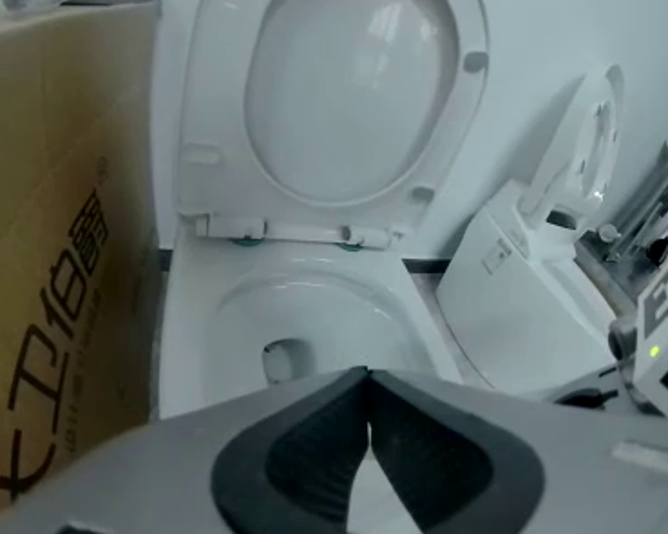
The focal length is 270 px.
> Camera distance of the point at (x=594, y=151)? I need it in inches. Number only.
24.7
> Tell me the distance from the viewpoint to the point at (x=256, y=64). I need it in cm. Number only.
22.6
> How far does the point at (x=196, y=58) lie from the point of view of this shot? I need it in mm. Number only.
200
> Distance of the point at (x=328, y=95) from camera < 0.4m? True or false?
true
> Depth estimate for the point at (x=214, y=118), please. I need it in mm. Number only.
244
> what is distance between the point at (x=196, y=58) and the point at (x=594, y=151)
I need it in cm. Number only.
110.6
